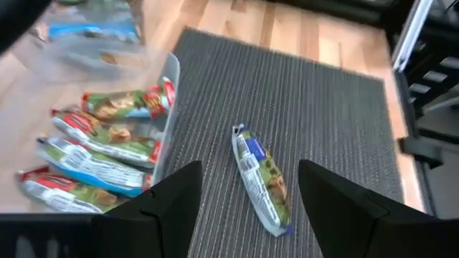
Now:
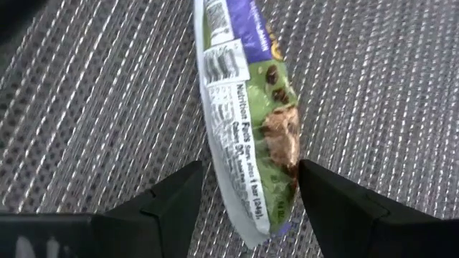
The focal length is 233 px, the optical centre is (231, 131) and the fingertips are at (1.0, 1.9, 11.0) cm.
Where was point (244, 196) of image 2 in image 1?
[268, 213]
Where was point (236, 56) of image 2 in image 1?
[253, 159]
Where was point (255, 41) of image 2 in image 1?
[259, 153]
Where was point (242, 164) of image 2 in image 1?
[264, 200]
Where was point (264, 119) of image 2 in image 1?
[269, 182]
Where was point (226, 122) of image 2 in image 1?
[254, 185]
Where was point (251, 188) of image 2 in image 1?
[270, 209]
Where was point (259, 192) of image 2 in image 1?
[273, 210]
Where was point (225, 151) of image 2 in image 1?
[255, 198]
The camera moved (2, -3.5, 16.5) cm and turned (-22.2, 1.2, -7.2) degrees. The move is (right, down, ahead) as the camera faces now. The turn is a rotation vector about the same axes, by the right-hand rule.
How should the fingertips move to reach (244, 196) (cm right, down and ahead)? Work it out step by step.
In image 1: (268, 213)
Lens distortion: small
Corrected for the turn = (268, 213) rotated by (22.2, -1.2, 7.2) degrees = (257, 123)
Parallax in y = 123 - 196 = -73 px
Pixels from centre = 123 - 131 = -8 px
Depth = (focal length × move down - pixels from centre × move ahead) / parallax = (233 × (-3.5) - (-8) × 16.5) / (-73) = (-815.5 - (-132)) / (-73) = -683.5 / (-73) = 9.4 cm
Right of the camera = (x - centre x) × depth / focal length = (244 - 231) × 9.4 / 233 = 0.5 cm
Down from the camera = (y - centre y) × depth / focal length = (196 - 131) × 9.4 / 233 = 2.6 cm
Offset = (right, down, depth) - fingertips = (0.5, 2.6, 9.4) - (1.0, 1.9, 11.0) = (-0.5, 0.7, -1.6) cm
Between the fingers? yes
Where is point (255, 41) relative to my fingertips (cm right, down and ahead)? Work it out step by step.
In image 1: (259, 153)
Lens distortion: small, but the parallax is too slight for a reliable depth
Depth by eye ≈ 10.3 cm
Right of the camera = (x - centre x) × depth / focal length = (255 - 231) × 10.3 / 233 = 1.1 cm
Down from the camera = (y - centre y) × depth / focal length = (41 - 131) × 10.3 / 233 = -4.0 cm
Offset = (right, down, depth) - fingertips = (1.1, -4.0, 10.3) - (1.0, 1.9, 11.0) = (0.1, -5.9, -0.7) cm
Between the fingers? no
